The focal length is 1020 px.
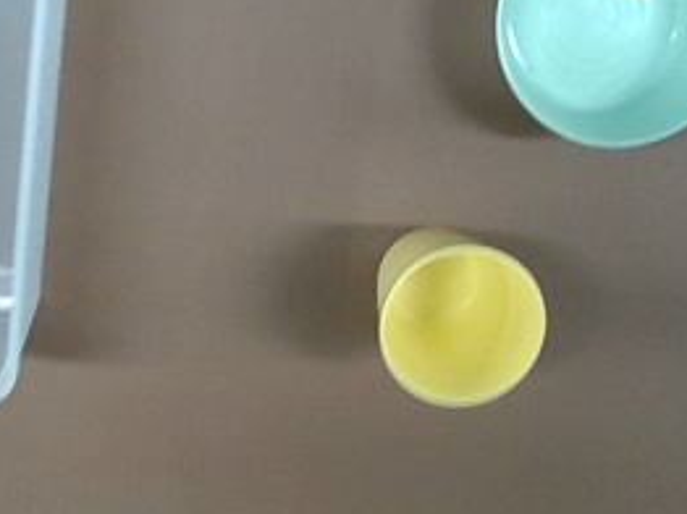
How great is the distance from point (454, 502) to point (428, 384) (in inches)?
5.21

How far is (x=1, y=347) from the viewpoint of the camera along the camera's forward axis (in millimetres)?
495

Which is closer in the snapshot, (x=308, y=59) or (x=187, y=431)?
(x=308, y=59)

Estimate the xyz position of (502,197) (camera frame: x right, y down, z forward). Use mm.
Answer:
(82, -31, 553)

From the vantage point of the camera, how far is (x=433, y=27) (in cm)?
52.6

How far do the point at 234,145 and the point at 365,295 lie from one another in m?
0.109

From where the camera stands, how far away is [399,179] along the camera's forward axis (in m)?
0.545

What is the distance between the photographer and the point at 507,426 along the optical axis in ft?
1.926

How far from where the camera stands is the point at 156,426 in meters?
0.567

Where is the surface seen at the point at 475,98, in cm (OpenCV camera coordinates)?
(6.7, -8.2, 53.8)

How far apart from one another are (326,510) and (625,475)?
17.0cm

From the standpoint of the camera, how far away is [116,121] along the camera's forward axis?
1.709ft

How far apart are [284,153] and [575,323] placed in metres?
0.185

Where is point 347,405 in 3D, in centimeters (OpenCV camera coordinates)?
(0.1, 8.3, 57.5)

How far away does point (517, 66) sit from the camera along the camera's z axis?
529 mm

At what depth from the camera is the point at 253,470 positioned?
1.900 feet

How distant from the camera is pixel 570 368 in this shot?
58.2 centimetres

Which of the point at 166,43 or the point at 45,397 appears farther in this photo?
the point at 45,397

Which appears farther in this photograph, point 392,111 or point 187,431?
point 187,431

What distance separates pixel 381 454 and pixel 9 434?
21.1cm

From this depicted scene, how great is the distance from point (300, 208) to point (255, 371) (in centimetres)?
9.5
